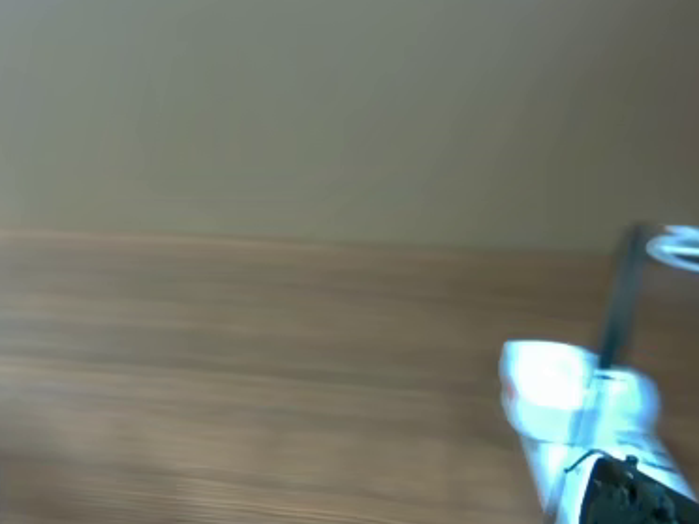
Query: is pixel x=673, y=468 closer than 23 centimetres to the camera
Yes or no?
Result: No.
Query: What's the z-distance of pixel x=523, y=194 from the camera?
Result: It's 62.6 centimetres away.
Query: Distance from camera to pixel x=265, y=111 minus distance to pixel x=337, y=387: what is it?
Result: Looks like 16.5 centimetres.
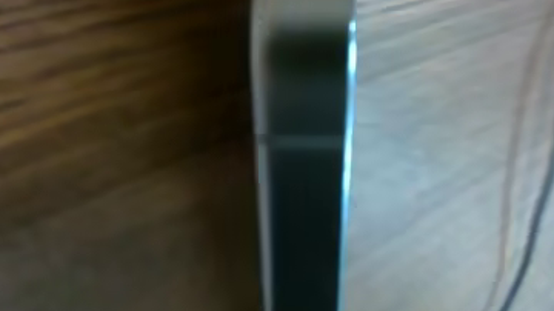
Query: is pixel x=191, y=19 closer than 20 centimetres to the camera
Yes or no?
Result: Yes.
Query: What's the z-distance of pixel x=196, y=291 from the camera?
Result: It's 12.3 centimetres away.
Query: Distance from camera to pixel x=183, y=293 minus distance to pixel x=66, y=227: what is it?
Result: Looks like 2.5 centimetres.
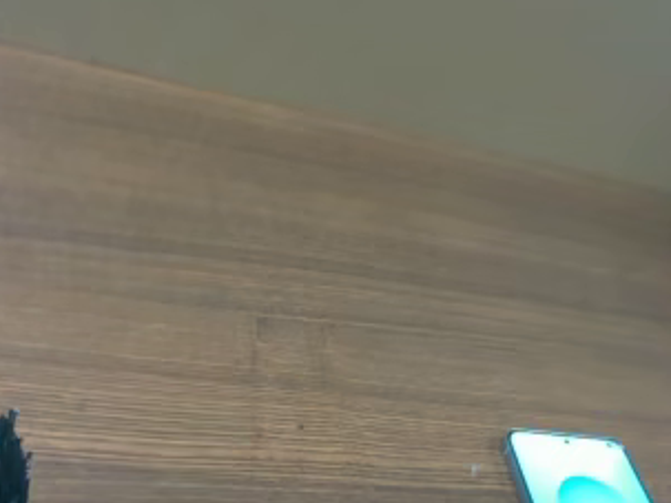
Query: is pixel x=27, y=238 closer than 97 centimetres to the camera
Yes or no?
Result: Yes.
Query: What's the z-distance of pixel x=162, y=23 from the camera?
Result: It's 58.2 centimetres away.
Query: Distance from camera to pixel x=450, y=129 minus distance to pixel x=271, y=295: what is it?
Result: Looks like 25.8 centimetres.
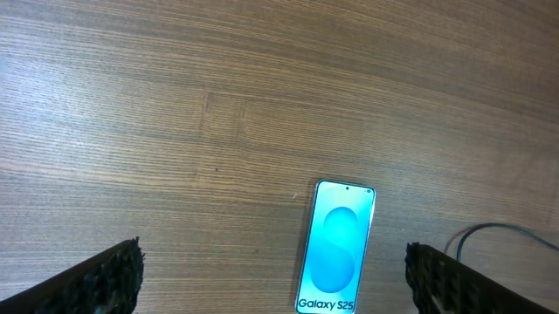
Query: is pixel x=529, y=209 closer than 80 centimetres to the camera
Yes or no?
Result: Yes.
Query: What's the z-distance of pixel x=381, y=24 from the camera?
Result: It's 32.3 centimetres away.
